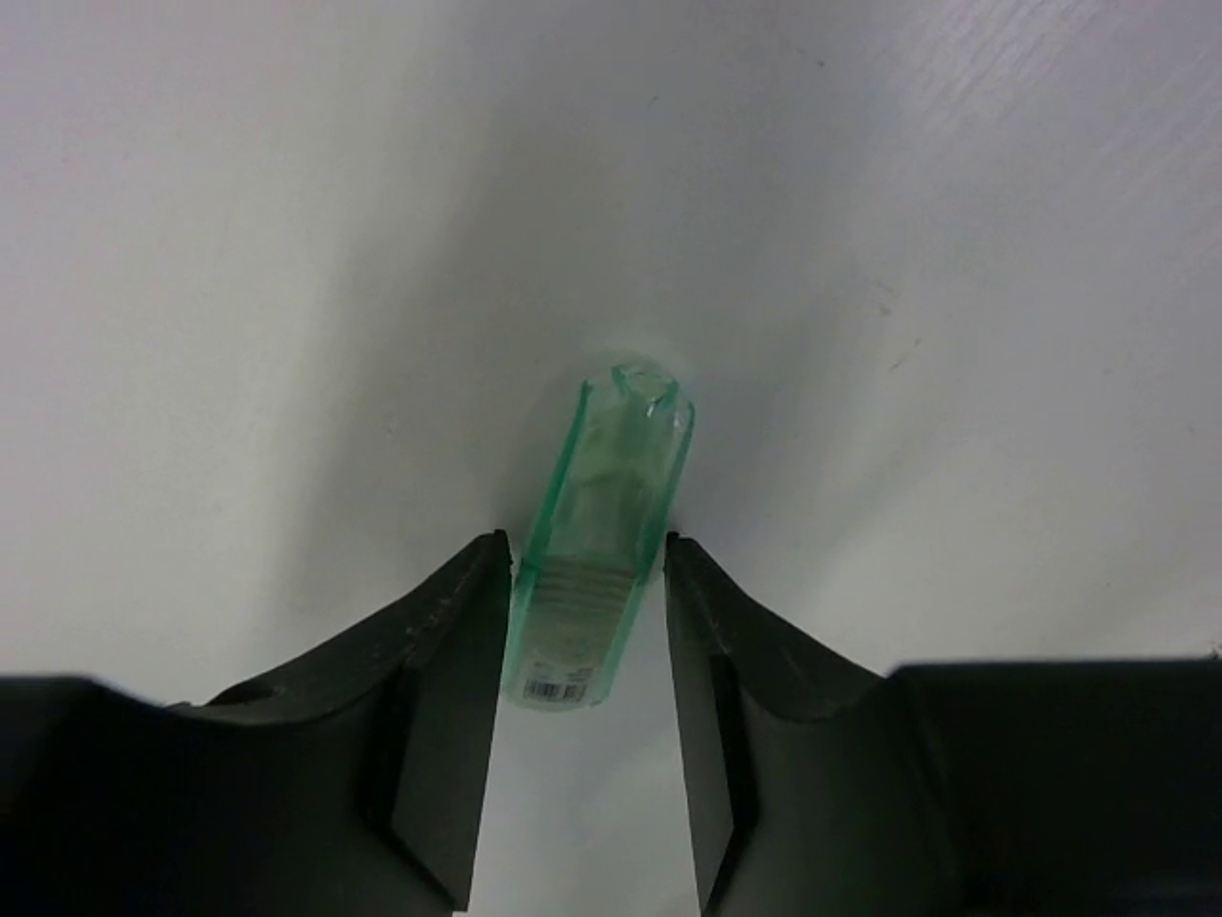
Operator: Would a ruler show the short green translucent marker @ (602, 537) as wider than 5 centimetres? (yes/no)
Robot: no
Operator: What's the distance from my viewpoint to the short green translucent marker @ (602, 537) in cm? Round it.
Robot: about 14 centimetres
